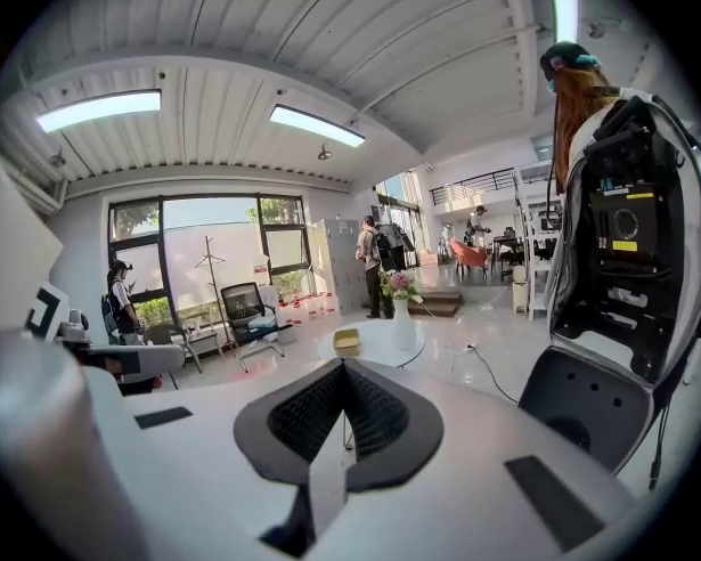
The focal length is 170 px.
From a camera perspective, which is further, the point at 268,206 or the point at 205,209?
the point at 268,206

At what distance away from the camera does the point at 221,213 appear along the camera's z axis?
232.8 centimetres

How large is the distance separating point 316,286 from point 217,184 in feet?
8.212

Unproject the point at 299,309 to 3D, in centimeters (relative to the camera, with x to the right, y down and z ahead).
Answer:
(-77.5, 44.2, 252.7)

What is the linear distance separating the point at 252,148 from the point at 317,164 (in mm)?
1172

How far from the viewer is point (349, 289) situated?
3153mm

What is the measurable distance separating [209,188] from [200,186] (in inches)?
6.50

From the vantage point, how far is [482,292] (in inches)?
90.55

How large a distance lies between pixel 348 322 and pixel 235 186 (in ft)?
9.402

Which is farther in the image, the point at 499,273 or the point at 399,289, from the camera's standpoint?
the point at 499,273

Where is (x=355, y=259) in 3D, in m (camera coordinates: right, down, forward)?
(0.088, -0.403, 3.258)

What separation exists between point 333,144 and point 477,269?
4.101 meters

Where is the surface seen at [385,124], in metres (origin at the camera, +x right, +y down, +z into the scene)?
(0.448, -1.951, 1.694)

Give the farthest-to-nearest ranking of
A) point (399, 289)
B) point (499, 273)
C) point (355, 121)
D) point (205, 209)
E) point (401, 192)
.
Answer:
1. point (401, 192)
2. point (499, 273)
3. point (205, 209)
4. point (355, 121)
5. point (399, 289)

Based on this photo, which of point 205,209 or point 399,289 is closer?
point 399,289

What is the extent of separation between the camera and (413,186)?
4.898m

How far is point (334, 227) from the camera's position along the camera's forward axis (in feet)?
9.770

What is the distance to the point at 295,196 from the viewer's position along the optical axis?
3211mm

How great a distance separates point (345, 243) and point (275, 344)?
6.781 feet

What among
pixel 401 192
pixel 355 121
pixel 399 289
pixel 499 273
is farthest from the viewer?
pixel 401 192

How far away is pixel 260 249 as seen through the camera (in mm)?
2764

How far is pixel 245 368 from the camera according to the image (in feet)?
5.250

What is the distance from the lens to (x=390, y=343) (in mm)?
708
